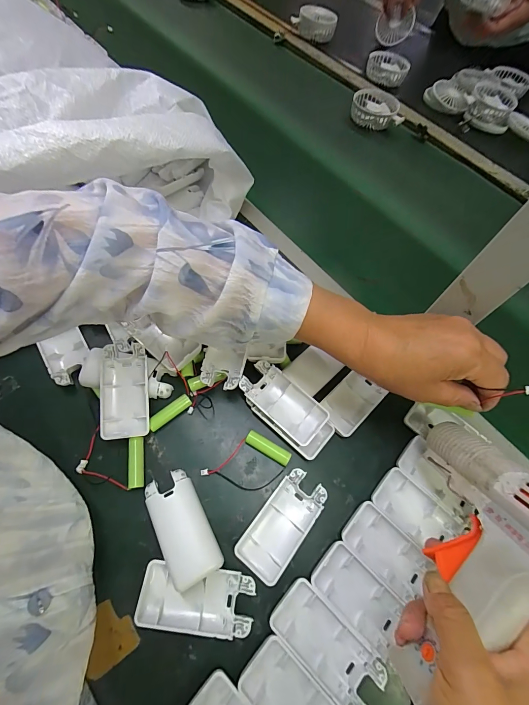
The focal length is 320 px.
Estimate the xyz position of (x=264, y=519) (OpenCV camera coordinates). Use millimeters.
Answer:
(0, 162, 308)

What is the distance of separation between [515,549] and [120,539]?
0.313 meters

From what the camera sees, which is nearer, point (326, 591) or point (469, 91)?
point (326, 591)

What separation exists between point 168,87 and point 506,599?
1.792 feet

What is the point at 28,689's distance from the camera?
0.616ft

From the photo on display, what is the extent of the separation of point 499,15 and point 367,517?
94.2 centimetres

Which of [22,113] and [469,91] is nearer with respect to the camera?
[22,113]

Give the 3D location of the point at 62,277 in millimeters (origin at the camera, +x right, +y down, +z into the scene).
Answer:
(-128, -48, 201)

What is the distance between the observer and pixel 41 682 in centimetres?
19.4

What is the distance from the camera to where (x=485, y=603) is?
0.198 metres

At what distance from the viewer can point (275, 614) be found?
0.268 m

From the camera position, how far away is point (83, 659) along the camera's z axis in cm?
21.6

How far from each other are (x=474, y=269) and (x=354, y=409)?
184mm

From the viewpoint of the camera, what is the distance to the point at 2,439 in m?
0.193

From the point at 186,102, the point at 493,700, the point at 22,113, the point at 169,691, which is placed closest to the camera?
the point at 493,700

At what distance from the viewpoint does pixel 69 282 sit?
206 mm

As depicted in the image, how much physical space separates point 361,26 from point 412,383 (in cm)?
117.3

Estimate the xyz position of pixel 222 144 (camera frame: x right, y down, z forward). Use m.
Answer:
(-0.049, -0.242, 0.370)

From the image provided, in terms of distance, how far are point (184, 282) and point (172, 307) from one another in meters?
0.023

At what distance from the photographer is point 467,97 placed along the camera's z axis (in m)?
0.651

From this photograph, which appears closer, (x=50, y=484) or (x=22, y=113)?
(x=50, y=484)

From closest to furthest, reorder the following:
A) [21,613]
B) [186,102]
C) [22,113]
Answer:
[21,613], [22,113], [186,102]

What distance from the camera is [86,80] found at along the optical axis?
1.061ft
